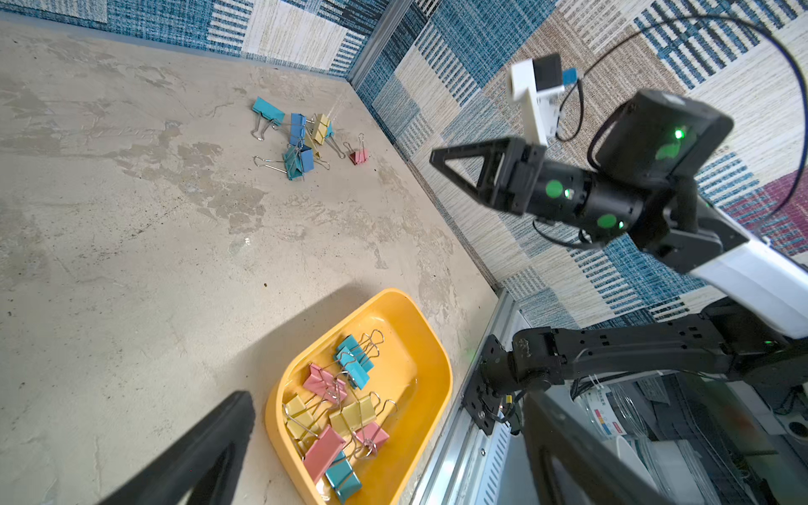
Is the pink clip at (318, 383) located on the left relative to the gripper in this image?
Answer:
Yes
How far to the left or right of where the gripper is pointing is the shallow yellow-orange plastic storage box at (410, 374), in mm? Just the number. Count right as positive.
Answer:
31
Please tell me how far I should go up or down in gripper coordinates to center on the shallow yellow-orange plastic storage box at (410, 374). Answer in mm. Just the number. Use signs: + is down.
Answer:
278
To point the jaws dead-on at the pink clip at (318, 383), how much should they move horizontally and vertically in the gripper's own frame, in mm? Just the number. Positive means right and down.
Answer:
(-83, 190)
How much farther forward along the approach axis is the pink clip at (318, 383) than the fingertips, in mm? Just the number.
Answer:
159
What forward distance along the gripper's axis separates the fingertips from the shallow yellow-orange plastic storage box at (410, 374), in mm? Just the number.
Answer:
243
